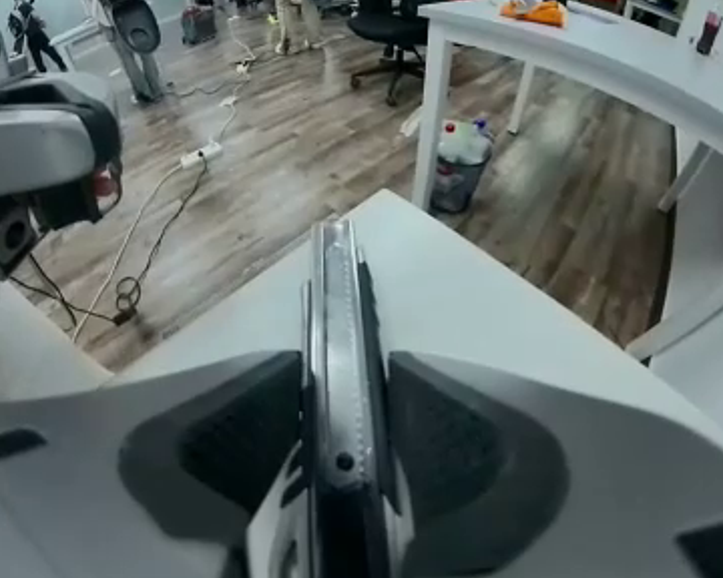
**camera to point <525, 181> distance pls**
Roughly 123.3 cm from the viewpoint.

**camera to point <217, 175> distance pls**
Roughly 131.5 cm from the viewpoint.

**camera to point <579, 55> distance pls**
Roughly 39.2 cm from the viewpoint.

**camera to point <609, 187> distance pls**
Roughly 120.5 cm from the viewpoint.

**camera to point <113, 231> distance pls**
Roughly 113.7 cm from the viewpoint.

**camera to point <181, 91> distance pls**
Roughly 185.8 cm from the viewpoint.

